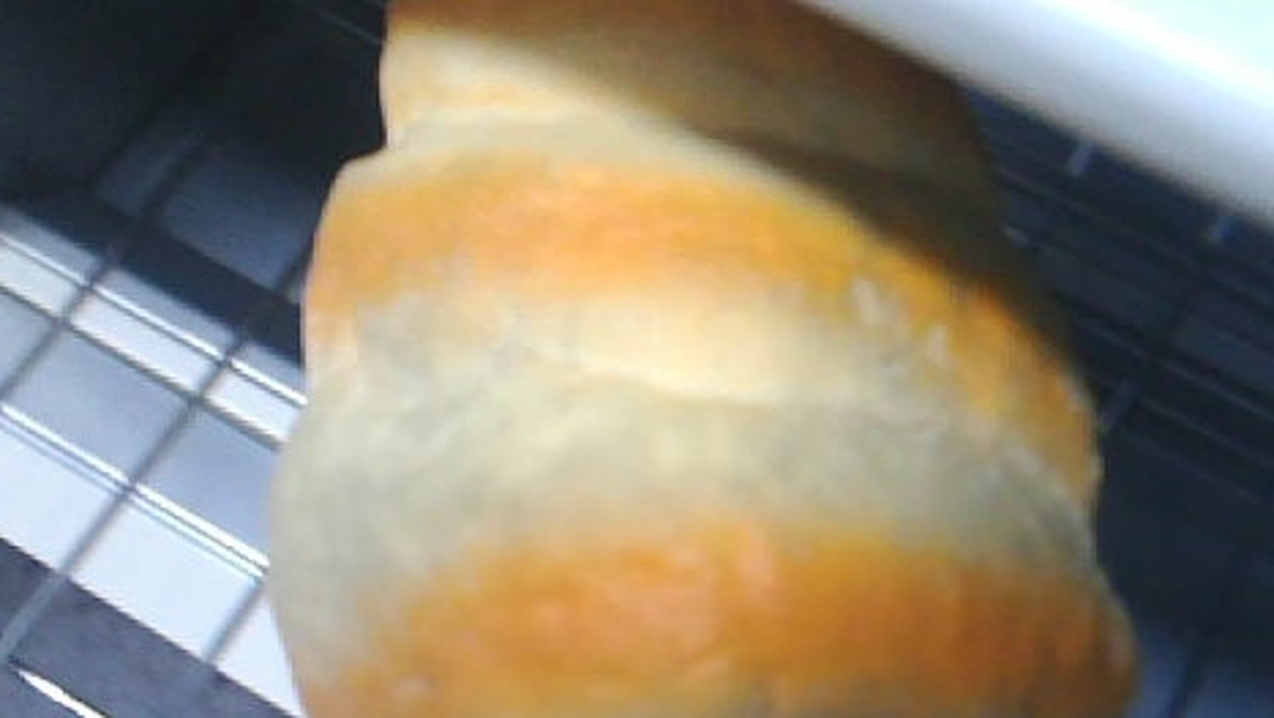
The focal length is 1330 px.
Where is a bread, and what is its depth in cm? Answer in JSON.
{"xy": [686, 552], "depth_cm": 9.5}
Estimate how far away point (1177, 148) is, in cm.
7.5
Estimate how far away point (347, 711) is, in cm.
10.5
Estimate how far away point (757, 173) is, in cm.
10.7
